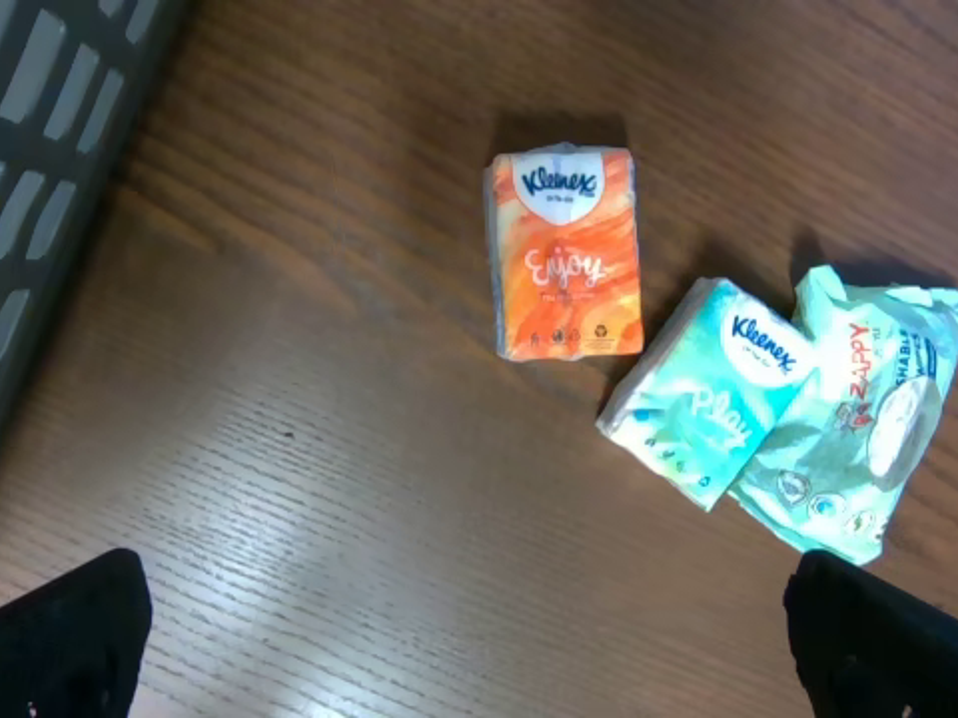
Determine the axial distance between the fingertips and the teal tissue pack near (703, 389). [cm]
14.0 centimetres more.
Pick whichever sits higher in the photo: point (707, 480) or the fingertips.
In the photo, point (707, 480) appears higher than the fingertips.
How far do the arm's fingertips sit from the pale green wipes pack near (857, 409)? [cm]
Estimated at 21.2 centimetres.
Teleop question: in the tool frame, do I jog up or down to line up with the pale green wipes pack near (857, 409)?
Go down.
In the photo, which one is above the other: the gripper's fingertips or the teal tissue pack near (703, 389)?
In the photo, the teal tissue pack near (703, 389) is above the gripper's fingertips.
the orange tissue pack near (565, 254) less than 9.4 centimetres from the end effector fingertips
No.
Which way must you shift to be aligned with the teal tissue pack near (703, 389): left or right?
right
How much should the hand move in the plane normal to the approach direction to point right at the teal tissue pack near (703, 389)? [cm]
The gripper should go 9.0 centimetres right and 4.3 centimetres down.
